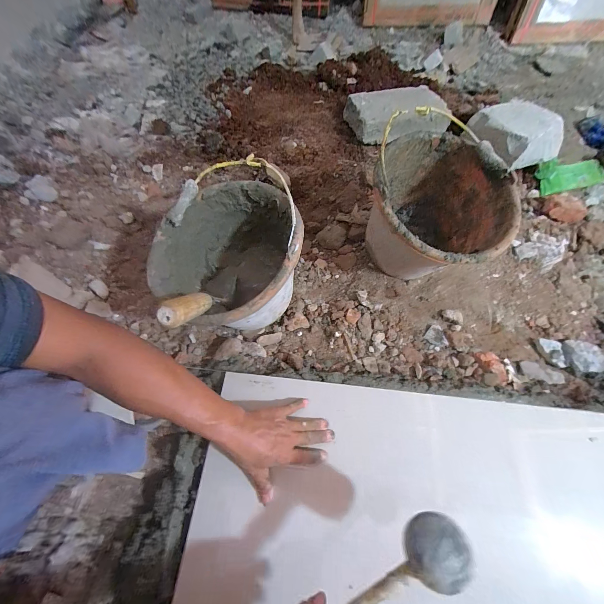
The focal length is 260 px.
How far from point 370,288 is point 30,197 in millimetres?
1009

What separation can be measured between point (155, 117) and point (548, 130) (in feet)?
4.197

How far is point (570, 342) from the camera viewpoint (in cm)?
56.4

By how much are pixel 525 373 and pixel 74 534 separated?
851mm

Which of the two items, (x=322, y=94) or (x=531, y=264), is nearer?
(x=531, y=264)

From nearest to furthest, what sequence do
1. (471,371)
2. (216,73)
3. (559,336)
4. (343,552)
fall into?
1. (343,552)
2. (471,371)
3. (559,336)
4. (216,73)

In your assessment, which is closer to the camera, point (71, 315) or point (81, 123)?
point (71, 315)

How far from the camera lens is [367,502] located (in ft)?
1.479

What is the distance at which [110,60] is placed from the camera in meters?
1.089

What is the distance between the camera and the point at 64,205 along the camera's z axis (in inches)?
28.73

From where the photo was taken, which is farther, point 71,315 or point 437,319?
point 437,319

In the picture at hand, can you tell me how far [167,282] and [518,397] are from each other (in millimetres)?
650

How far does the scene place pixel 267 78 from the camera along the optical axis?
1.056 meters

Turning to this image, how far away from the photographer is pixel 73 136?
2.934ft

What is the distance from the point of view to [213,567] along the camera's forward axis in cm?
36.2

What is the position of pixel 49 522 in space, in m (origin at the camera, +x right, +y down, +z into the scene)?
(-0.400, 0.349, 0.414)

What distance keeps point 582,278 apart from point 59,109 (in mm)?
1766

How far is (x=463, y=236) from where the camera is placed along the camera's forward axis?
1.950ft

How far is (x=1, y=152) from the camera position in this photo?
0.872m

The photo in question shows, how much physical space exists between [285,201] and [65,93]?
118.2cm

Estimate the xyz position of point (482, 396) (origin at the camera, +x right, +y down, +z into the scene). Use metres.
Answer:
(0.321, 0.169, 0.464)

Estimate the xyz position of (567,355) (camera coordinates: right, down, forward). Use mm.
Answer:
(553, 111, 544)

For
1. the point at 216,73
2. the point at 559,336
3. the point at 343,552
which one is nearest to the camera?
the point at 343,552
